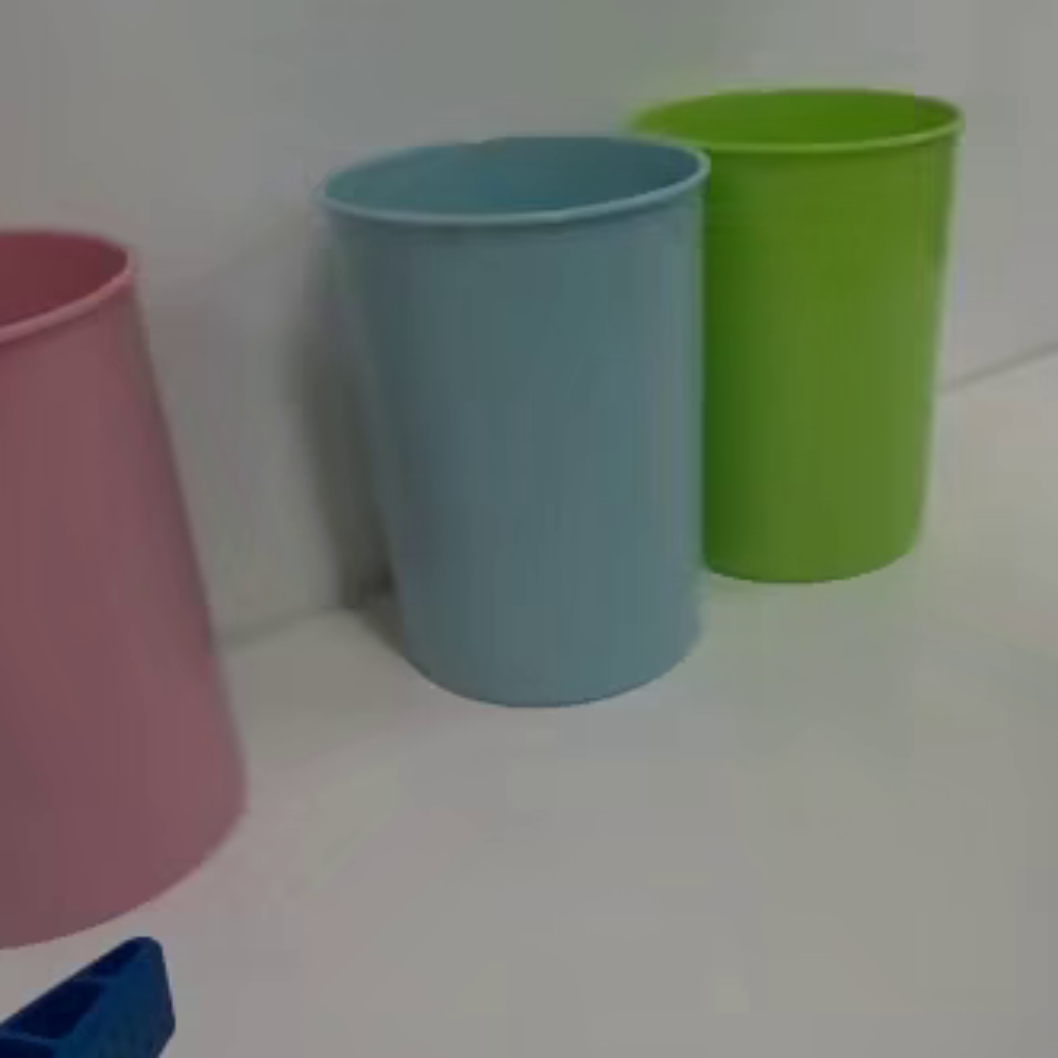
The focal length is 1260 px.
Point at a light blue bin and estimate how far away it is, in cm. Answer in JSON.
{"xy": [527, 419], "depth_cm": 49.8}
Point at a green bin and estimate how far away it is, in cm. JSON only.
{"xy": [817, 336], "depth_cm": 58.3}
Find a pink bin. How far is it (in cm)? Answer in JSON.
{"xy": [39, 607], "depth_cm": 40.4}
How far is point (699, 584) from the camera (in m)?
0.59
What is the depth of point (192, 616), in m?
0.47
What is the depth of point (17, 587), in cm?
39.7
